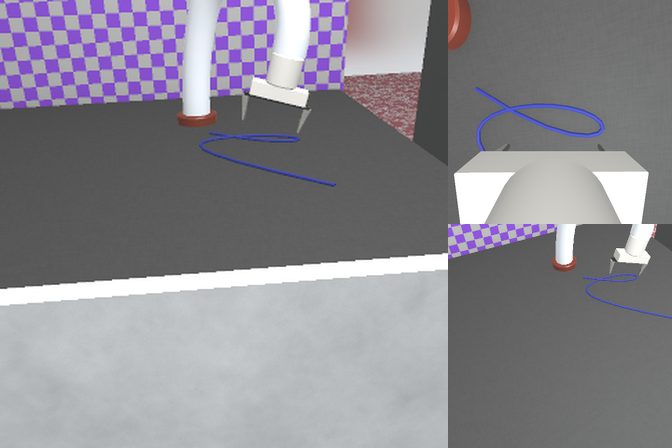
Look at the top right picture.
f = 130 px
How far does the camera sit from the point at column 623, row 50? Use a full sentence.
The distance between the lens and the point at column 623, row 50 is 14.9 centimetres.
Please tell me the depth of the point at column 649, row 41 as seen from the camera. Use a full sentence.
Measured from the camera, the point at column 649, row 41 is 14.3 centimetres away.
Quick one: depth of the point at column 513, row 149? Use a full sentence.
The distance between the lens and the point at column 513, row 149 is 20.6 centimetres.
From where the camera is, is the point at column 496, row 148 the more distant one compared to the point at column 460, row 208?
yes
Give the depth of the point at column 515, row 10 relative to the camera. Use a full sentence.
The point at column 515, row 10 appears at a camera distance of 16.6 centimetres.
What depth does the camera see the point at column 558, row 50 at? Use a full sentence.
The point at column 558, row 50 sits 16.4 centimetres from the camera.
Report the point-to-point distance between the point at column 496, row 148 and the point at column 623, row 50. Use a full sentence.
The 3D distance between the point at column 496, row 148 and the point at column 623, row 50 comes to 22.5 centimetres.
